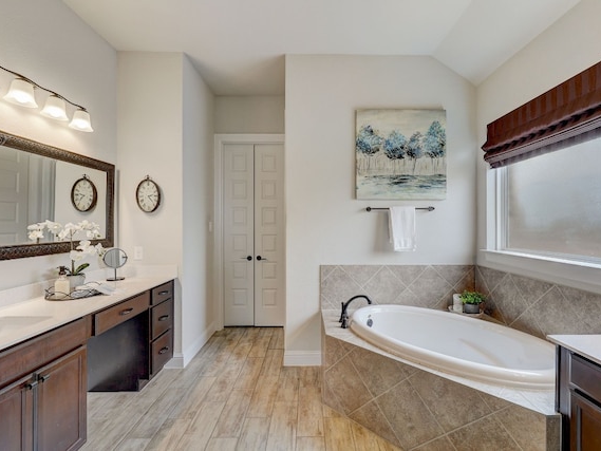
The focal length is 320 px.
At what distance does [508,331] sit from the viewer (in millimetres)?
2212

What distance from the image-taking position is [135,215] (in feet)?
9.58

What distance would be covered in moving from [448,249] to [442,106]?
4.34 ft

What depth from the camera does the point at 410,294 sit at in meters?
2.89

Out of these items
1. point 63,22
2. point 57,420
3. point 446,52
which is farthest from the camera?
point 446,52

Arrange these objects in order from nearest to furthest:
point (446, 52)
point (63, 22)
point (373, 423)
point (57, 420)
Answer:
point (57, 420), point (373, 423), point (63, 22), point (446, 52)

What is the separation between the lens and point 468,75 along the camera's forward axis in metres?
2.84

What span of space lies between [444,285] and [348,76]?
2107mm

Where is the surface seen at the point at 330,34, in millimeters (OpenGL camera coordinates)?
(245, 1567, -2619)

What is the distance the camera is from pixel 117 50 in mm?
2906

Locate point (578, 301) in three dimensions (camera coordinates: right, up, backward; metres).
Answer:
(1.60, -0.44, -1.79)

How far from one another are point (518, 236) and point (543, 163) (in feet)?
1.97

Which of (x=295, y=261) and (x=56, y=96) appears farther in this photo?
(x=295, y=261)

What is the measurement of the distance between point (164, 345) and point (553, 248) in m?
2.99

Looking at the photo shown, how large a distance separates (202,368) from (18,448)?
1588 millimetres

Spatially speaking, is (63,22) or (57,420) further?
(63,22)

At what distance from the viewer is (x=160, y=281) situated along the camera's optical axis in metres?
2.65

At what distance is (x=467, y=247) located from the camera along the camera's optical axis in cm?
290

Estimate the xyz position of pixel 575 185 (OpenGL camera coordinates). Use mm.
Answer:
(1718, 251, -1948)

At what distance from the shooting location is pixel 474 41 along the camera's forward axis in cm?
247

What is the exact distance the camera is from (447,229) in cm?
291

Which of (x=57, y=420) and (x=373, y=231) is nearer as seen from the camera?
(x=57, y=420)

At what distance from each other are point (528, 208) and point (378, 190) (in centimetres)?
116
